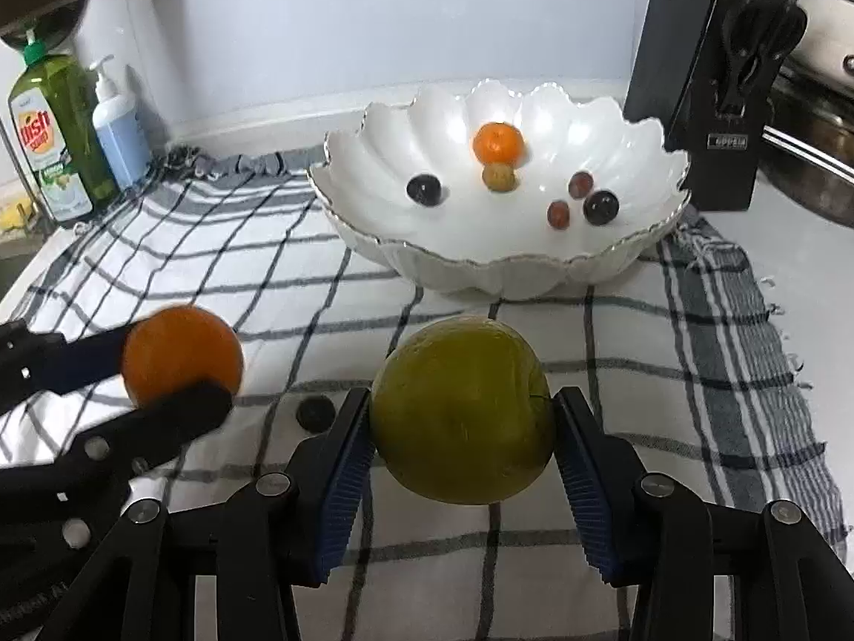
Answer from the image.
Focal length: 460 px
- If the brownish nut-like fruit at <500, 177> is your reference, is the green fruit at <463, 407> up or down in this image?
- down
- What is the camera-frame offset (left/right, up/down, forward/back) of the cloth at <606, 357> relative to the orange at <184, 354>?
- right by 17.0 cm, then down by 2.5 cm, then forward by 13.9 cm
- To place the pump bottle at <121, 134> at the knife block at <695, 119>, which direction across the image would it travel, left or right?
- right
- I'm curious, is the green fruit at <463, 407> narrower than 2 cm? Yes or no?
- no
